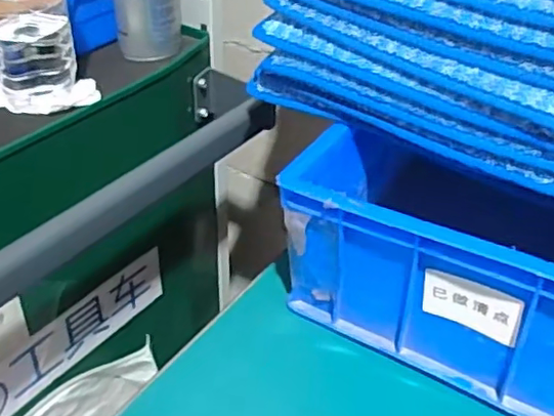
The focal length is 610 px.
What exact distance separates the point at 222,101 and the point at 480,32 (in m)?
0.321

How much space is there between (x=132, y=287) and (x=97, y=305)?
4.6 cm

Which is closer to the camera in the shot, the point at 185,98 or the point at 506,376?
the point at 506,376

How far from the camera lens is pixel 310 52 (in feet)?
1.479

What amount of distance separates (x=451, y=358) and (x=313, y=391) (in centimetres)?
9.6

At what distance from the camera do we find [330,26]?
44.4 cm

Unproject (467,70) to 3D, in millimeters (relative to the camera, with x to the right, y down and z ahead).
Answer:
(123, -92, 405)

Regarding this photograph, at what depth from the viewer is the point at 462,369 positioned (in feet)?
1.436

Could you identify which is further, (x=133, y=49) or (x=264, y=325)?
(x=133, y=49)

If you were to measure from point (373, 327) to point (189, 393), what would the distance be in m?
0.143

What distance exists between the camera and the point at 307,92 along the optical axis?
47.3 cm

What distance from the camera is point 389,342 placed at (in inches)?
18.28

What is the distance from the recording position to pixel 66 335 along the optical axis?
1.926ft

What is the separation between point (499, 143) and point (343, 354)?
0.182 m

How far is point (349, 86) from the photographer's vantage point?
0.447 meters

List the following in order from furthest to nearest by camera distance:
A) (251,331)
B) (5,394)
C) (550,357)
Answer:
(5,394) > (251,331) > (550,357)

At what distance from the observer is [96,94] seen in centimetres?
51.6

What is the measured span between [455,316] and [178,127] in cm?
33.5

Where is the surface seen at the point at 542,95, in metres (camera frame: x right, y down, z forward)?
(0.161, -0.071, 0.388)

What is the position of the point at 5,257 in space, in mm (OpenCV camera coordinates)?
(-190, 34, 411)

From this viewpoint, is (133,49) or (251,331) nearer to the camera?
(251,331)

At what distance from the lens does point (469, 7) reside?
0.395 metres

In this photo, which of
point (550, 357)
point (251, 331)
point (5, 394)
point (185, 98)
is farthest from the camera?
point (185, 98)
